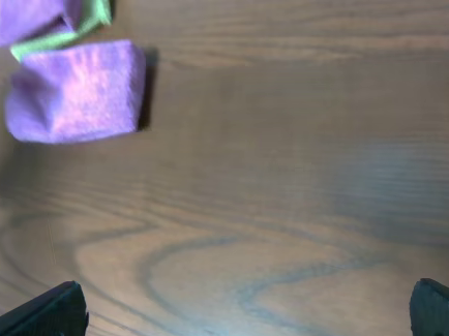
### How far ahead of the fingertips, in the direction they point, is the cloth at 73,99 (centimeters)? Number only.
29.7

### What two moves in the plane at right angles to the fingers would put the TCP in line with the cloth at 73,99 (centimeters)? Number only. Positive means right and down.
[-18.6, -0.4]

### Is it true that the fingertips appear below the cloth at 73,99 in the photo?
yes

